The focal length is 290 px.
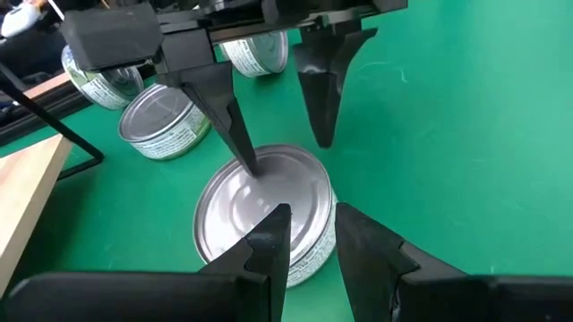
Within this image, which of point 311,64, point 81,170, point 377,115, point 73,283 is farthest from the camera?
point 81,170

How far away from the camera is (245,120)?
26.6 centimetres

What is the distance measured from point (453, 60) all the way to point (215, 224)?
0.212 meters

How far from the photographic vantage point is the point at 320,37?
179 mm

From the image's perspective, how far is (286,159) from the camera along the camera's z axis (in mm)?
176

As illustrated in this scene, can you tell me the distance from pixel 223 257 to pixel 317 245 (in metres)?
0.085

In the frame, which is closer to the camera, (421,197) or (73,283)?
(73,283)

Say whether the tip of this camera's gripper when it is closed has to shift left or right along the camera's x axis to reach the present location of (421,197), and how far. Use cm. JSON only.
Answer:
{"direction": "right", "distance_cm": 6.7}

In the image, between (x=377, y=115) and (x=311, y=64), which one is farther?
(x=377, y=115)

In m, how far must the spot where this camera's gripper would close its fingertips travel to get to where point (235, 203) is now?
0.074

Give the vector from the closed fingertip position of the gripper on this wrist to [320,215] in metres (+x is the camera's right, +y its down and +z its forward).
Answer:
(0.006, 0.007, 0.038)

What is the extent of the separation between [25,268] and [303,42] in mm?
301

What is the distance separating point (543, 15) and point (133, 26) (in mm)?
279

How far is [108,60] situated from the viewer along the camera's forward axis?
0.106 meters

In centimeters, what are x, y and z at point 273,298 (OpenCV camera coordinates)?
(-0.3, 3.0, 6.3)

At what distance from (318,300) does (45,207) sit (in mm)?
302

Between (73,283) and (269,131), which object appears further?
(269,131)

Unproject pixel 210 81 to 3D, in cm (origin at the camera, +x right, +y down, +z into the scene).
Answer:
(-3.7, -3.9, 13.8)

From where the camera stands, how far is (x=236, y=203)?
17.0cm

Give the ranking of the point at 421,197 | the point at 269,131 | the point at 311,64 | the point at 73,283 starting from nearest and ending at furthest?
the point at 73,283 → the point at 421,197 → the point at 311,64 → the point at 269,131

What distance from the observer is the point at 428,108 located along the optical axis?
8.03 inches

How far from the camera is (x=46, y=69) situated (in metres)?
2.163

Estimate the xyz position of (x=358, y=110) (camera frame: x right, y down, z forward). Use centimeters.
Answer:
(5.4, -4.1, 22.6)

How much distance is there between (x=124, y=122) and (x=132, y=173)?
4.9cm

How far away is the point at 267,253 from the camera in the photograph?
0.066 m

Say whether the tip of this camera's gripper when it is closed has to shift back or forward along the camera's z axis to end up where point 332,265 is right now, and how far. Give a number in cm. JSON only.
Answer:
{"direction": "forward", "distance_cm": 5.4}

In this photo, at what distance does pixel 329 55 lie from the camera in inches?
6.91
